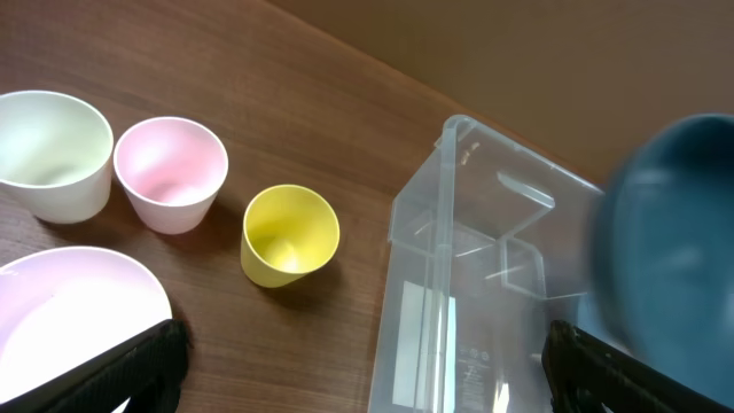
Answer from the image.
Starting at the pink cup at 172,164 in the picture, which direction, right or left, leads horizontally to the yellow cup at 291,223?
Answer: right
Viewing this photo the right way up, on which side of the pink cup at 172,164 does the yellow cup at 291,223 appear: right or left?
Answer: right
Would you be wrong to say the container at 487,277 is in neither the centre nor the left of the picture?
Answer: no
